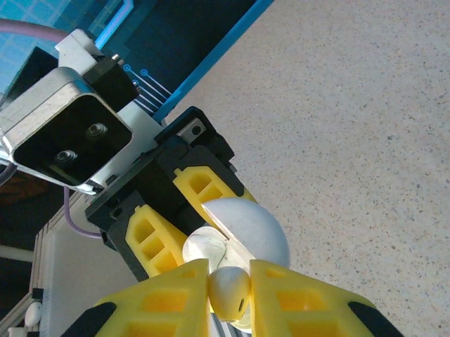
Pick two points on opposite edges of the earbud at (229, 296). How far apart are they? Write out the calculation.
Physical size ≈ 1.6 cm
Edge pixels: (229, 267), (229, 321)
Apparent size = 321 - 267 = 54 px
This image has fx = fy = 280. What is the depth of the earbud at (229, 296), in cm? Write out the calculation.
Depth = focal length * physical size / apparent size = 280 * 1.6 / 54 = 8.3 cm
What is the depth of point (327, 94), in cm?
43.4
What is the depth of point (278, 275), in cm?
7.8
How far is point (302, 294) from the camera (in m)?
0.070
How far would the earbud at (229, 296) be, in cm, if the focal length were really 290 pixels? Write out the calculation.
Depth = focal length * physical size / apparent size = 290 * 1.6 / 54 = 8.6 cm
